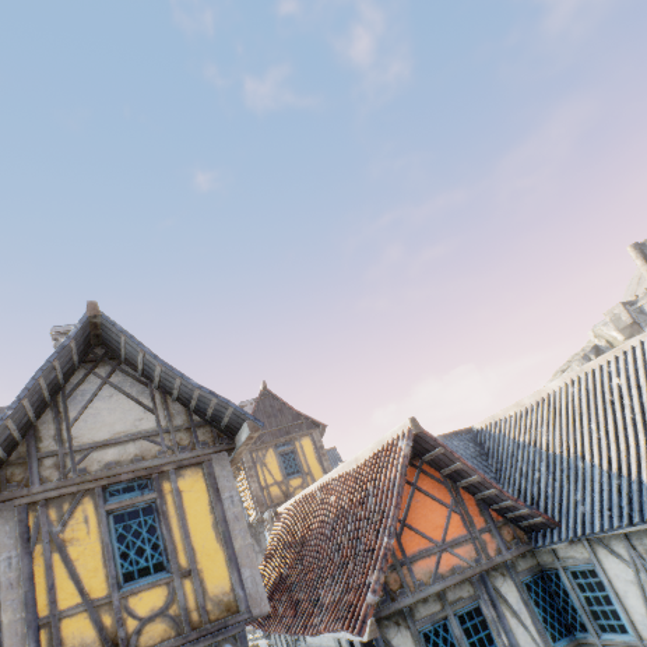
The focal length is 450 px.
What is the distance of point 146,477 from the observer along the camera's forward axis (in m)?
7.81

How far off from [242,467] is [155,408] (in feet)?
45.6

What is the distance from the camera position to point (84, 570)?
6643mm

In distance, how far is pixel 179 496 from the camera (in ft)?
25.6

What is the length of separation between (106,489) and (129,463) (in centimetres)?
59

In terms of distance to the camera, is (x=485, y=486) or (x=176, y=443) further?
(x=485, y=486)

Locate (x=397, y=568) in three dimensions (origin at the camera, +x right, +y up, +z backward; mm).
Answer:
(1321, -4487, -7843)

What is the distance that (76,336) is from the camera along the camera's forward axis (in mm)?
7718

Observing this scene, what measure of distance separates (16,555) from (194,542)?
285cm

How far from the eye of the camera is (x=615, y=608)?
8.33m

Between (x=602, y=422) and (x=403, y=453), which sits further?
(x=602, y=422)

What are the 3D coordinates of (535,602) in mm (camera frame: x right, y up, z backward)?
(4342, -5821, -9086)

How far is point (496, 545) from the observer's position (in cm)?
892

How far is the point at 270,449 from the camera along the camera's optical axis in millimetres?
21301

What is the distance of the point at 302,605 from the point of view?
358 inches

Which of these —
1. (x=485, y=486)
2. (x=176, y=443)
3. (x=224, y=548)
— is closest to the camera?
(x=224, y=548)

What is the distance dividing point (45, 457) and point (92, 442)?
808 mm

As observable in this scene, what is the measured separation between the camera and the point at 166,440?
8295mm

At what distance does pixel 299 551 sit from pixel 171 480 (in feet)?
17.1

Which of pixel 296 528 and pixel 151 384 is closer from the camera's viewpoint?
pixel 151 384

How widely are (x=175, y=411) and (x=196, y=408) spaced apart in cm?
43

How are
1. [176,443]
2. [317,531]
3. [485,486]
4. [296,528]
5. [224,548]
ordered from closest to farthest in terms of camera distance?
[224,548] → [176,443] → [485,486] → [317,531] → [296,528]

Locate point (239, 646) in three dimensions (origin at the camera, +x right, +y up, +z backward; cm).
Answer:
(-140, -540, -681)
